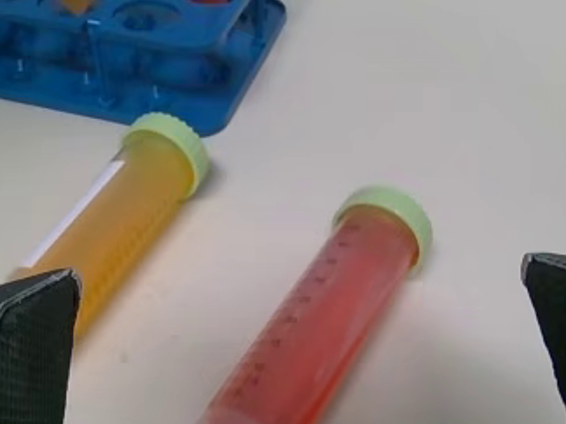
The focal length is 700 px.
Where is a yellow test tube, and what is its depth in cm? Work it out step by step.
Pixel: (159, 166)
Edges: (86, 194), (150, 245)
Size in the image = √((150 - 86)² + (245 - 194)²) = 82 px
True size ≈ 2.8 cm
Distance from the camera = focal length · true size / size in the image = 700 · 2.8 / 82 = 23.9 cm
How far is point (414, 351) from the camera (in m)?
0.226
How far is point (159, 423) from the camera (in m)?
0.203
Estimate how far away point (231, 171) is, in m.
0.286
